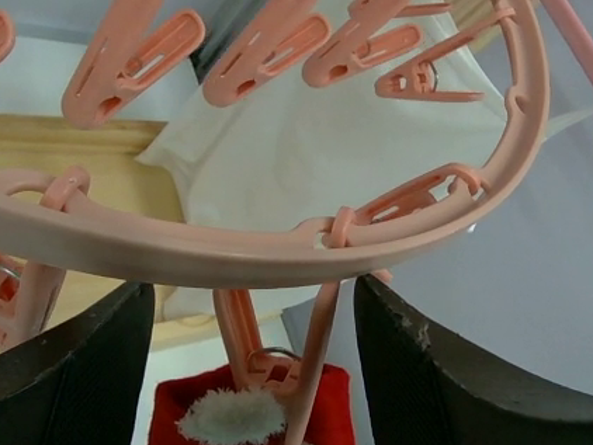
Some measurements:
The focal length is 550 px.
**Question:** The clip at 287,375 — depth? Report lengths in cm. Reply in plain English.
**Answer:** Roughly 14.6 centimetres.

**Question:** Taking 65 centimetres as the threshold, is point 544,201 beyond it from the camera? Return a boolean.
**Answer:** False

**Question:** Compared to point 59,376, how much farther from the lens is point 224,267? Report lengths in cm. Reply in plain English.
**Answer:** Roughly 2.9 centimetres farther from the camera.

**Question:** Which is farther out, point 425,275 or point 568,149? Reply in plain English.
**Answer:** Point 425,275 is deeper.

**Question:** Check the photo: how much farther is point 434,253 than point 457,407? Report lengths in cm. Reply in plain English.
**Answer:** 47.7 centimetres farther.

**Question:** Distance of point 568,149 relative to the clip at 287,375? Report lengths in cm. Reply in plain English.
**Answer:** My estimate is 39.0 centimetres.

